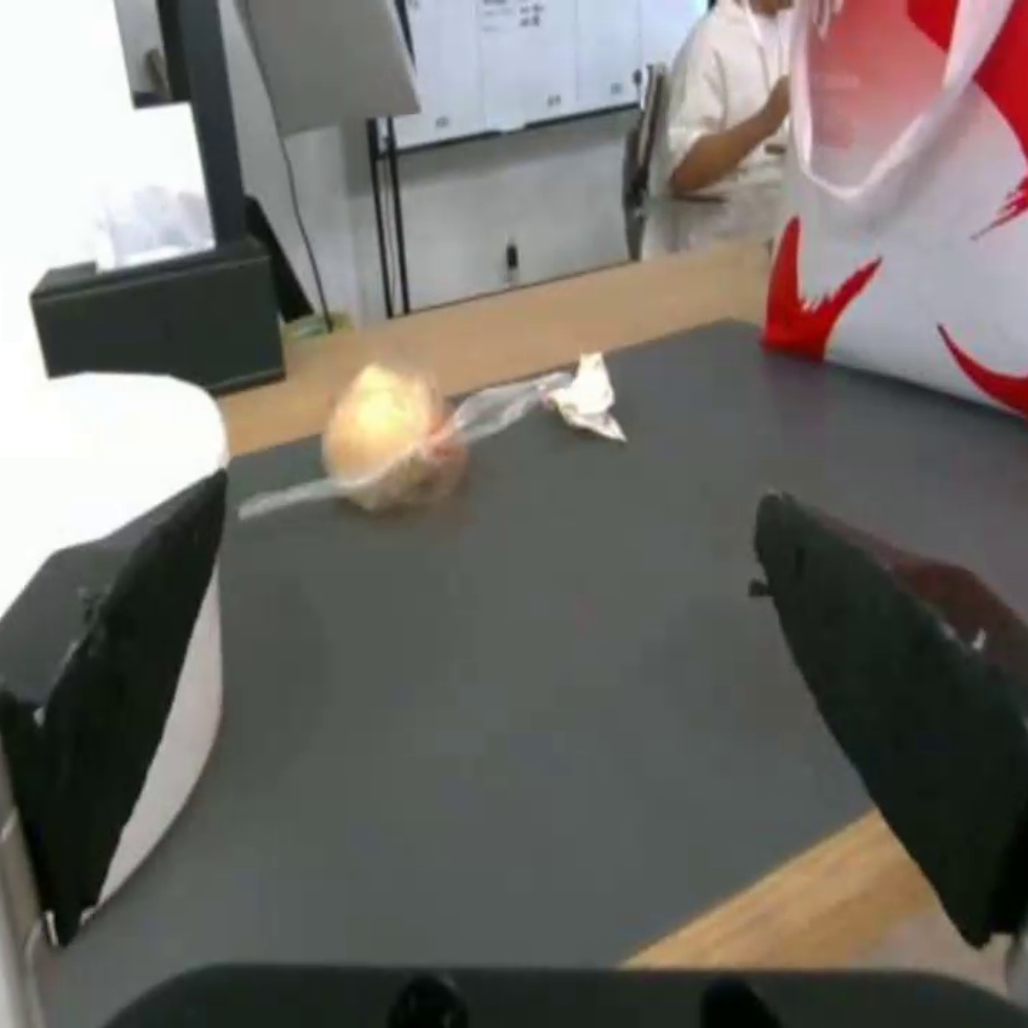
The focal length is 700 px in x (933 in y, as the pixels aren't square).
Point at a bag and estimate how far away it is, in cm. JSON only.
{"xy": [947, 259], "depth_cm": 41.4}
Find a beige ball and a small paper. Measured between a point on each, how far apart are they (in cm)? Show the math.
Beige ball: at (390, 411), depth ~ 41.9 cm
Small paper: at (586, 401), depth ~ 48.3 cm
Difference in the image plane ~ 13.2 cm
Depth difference = 48.3 - 41.9 = 6.4 cm
Distance = sqrt(difference in the image plane**2 + depth difference**2) = sqrt(13.2**2 + 6.4**2) = 14.7 cm
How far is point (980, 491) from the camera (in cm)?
36.5
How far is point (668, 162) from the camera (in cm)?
205.0
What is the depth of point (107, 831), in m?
0.090
